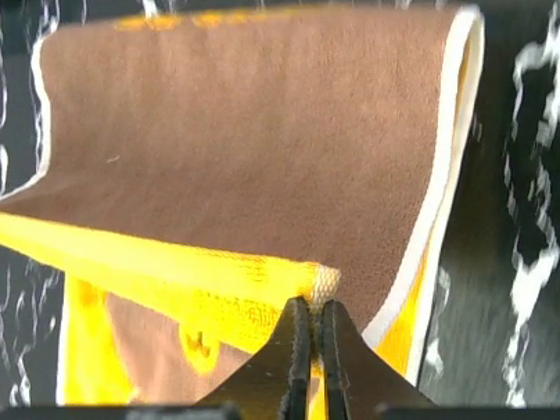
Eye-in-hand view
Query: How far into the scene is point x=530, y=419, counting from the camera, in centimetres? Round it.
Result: 3 cm
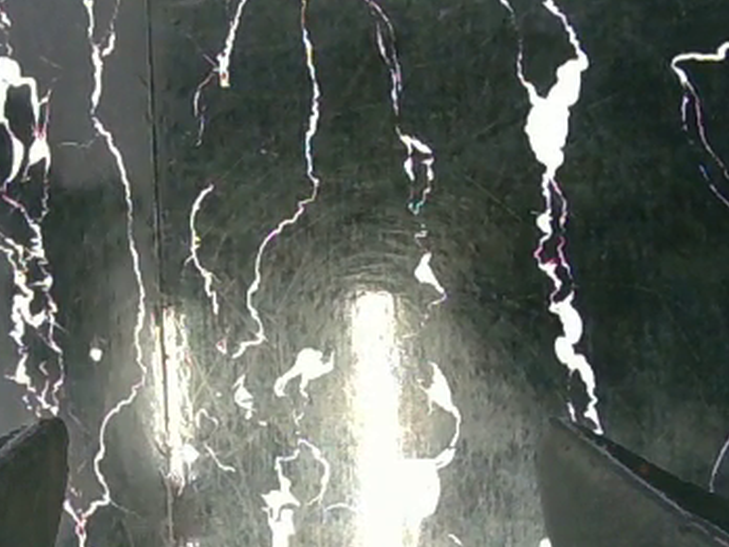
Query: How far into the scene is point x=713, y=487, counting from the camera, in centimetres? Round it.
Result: 21 cm
